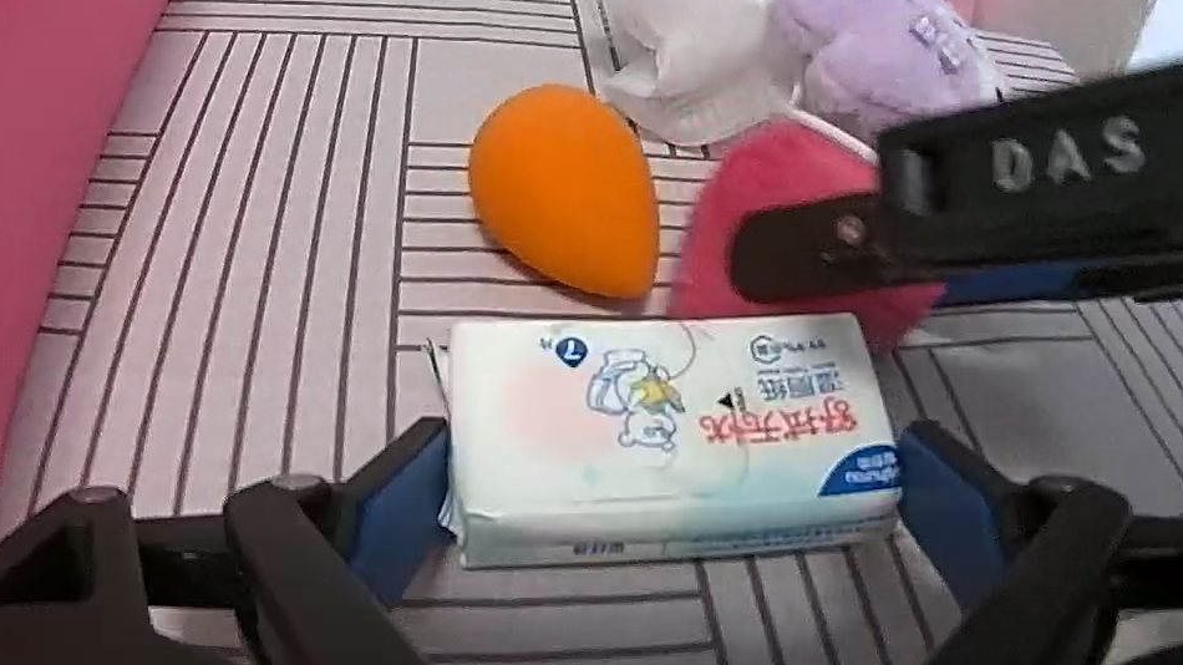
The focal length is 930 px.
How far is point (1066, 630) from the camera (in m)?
0.07
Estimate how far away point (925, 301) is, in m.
0.19
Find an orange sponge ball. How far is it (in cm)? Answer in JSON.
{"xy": [560, 183], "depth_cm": 20.1}
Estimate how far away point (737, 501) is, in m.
0.14
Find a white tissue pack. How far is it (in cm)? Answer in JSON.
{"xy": [602, 441], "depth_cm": 14.9}
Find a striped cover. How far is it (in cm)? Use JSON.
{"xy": [277, 233], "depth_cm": 21.1}
